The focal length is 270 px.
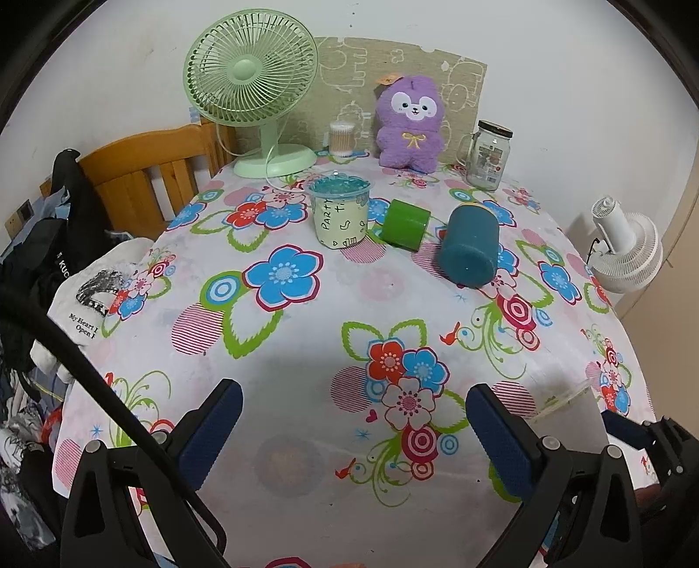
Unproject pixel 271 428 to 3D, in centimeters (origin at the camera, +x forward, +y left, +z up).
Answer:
(17.3, 5.8, -8.9)

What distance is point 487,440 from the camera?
0.279 ft

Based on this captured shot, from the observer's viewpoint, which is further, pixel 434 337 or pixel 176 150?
pixel 176 150

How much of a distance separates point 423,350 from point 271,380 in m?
0.128

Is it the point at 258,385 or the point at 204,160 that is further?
the point at 204,160

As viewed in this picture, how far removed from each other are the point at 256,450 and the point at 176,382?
93mm

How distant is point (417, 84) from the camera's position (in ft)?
1.311

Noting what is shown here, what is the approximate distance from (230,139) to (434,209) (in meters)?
0.480

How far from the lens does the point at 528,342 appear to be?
23.0 centimetres

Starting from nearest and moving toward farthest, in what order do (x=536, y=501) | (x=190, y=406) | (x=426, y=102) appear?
(x=536, y=501)
(x=190, y=406)
(x=426, y=102)

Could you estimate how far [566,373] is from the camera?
8.11 inches

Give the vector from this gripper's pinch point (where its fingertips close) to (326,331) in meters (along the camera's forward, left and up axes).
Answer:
(0.100, 0.022, 0.012)

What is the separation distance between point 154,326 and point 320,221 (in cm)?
21.0

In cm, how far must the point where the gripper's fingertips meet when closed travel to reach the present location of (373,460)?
8.0

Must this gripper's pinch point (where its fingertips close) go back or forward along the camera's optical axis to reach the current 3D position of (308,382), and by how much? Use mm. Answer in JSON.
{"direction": "forward", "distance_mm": 68}

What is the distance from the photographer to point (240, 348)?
214 millimetres

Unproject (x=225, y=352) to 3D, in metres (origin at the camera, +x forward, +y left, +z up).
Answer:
(0.210, 0.109, -0.041)

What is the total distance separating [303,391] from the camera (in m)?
0.194

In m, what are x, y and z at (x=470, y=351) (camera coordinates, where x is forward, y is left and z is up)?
(0.223, -0.106, -0.042)

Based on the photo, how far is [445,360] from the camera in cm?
21.6

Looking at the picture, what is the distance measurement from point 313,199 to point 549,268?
1.113ft

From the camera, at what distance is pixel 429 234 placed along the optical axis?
1.104 feet

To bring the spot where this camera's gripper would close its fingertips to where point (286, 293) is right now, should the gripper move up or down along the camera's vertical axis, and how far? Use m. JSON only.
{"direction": "up", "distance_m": 0.046}

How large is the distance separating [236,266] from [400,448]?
0.245 metres

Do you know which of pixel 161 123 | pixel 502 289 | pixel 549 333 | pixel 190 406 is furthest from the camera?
pixel 161 123

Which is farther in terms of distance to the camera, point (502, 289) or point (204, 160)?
point (204, 160)

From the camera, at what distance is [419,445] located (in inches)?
6.69
